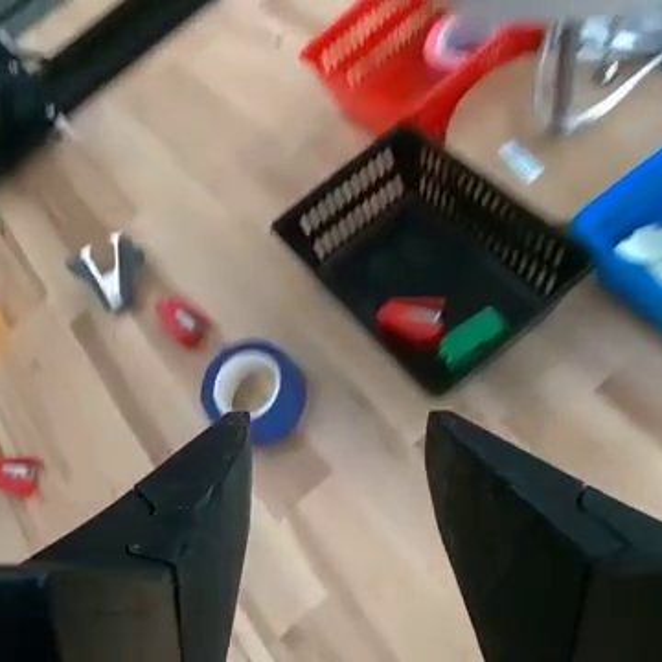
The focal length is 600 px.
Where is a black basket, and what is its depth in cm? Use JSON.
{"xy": [403, 230], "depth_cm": 39.5}
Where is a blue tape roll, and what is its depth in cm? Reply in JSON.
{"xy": [249, 357], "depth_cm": 36.9}
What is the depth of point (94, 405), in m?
0.420
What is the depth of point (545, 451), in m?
0.315
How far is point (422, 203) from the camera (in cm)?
39.8
